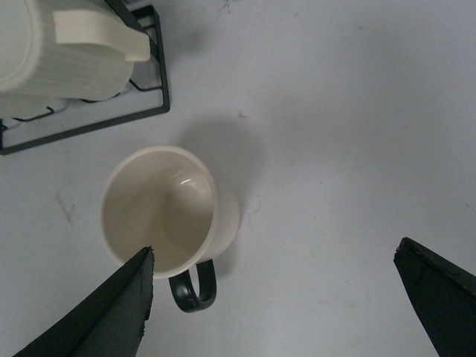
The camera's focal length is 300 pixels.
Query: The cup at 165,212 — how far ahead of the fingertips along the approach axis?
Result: 16.8 cm
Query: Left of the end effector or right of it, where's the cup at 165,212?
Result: left
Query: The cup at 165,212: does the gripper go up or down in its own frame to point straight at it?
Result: down
